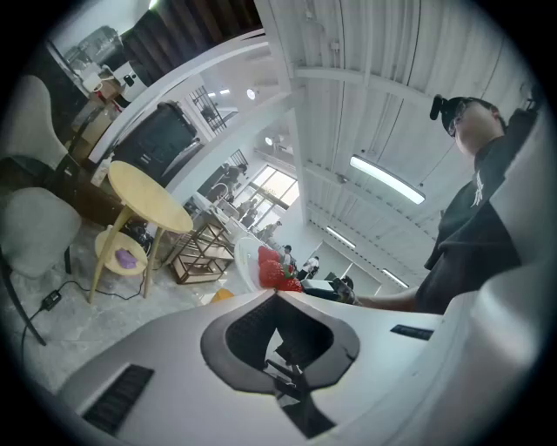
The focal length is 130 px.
What depth would a depth sensor at the camera report for the strawberries at pixel 272,266? Tell me briefly. The distance from the camera to the strawberries at pixel 272,266 is 0.5 feet.
Can you tell if point 323,249 is more than 10 feet away from the camera? Write 1 for yes and 0 for no. 1
Kindly provide the distance between point 171,174 and the strawberries at pixel 272,266. Tell me briefly. The strawberries at pixel 272,266 lies at a distance from point 171,174 of about 6.2 feet.
Point 158,253 and point 323,249: distance? Tell me briefly. Point 158,253 and point 323,249 sit about 15.8 feet from each other.
What's the camera depth reading for point 158,253? Tell me briefly. From the lens, point 158,253 is about 3.6 feet away.
